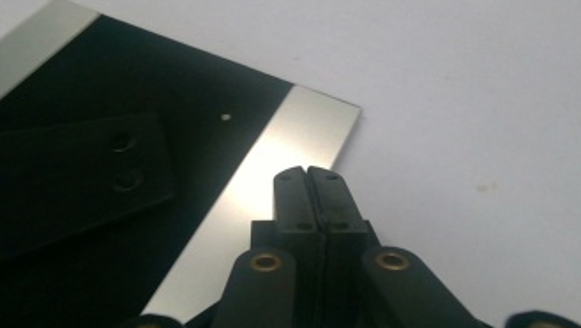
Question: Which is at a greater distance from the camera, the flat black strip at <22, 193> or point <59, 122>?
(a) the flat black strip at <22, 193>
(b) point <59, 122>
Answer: b

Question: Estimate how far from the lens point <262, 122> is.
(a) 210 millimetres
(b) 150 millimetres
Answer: b

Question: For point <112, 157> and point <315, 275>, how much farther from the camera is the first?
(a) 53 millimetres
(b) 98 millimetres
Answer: a

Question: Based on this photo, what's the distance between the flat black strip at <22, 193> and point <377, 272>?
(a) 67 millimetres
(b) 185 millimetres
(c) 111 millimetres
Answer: c

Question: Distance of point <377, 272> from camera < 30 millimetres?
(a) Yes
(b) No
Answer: b

